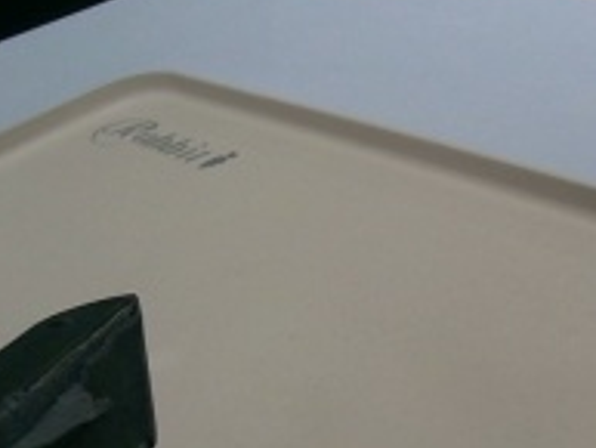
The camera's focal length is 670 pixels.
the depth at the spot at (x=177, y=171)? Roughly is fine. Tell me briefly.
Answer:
That's 14 inches.
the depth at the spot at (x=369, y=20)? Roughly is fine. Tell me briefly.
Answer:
That's 19 inches.
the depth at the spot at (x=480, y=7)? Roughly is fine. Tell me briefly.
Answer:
That's 18 inches.
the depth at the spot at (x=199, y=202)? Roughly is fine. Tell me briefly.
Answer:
That's 13 inches.
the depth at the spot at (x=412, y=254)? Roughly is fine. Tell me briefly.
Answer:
That's 10 inches.
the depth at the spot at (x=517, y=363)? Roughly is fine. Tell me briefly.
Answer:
That's 8 inches.
